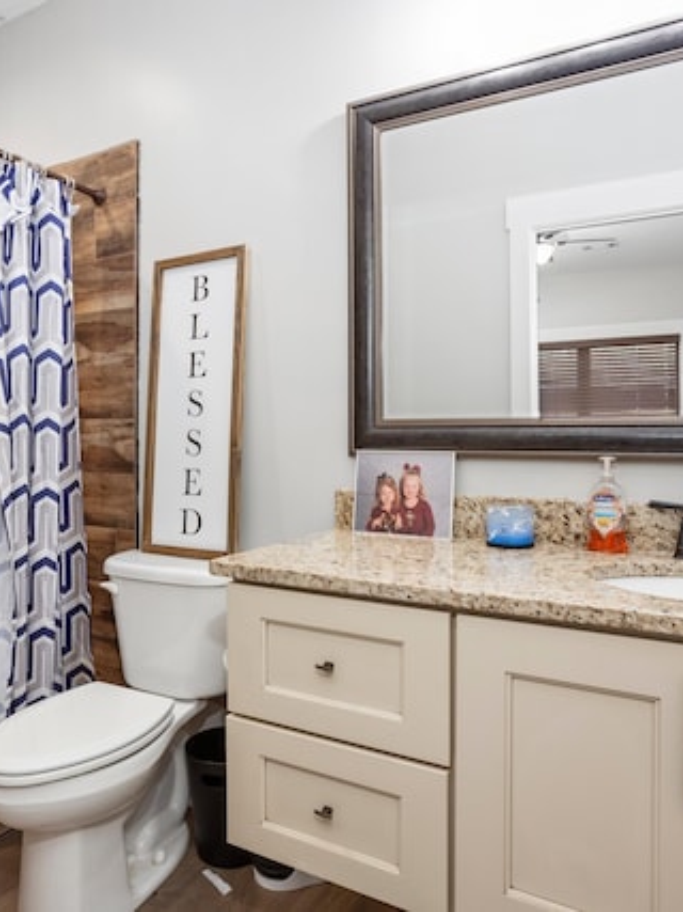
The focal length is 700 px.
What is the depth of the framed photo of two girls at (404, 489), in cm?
177.1
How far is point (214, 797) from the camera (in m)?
1.79
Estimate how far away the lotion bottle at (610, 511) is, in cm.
150.0
